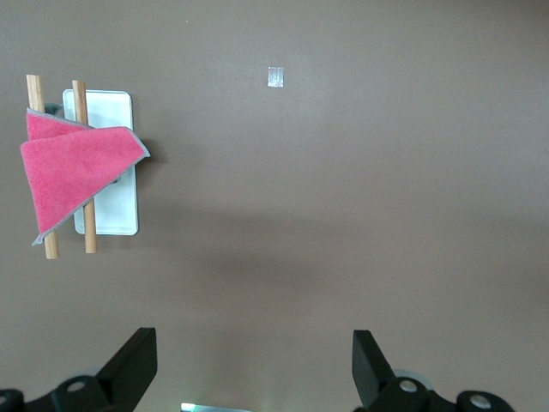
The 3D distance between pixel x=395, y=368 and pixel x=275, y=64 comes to 23.7 inches.
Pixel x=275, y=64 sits 20.8 inches from the camera.
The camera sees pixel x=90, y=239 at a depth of 18.7 inches.
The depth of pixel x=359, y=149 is 22.0 inches.
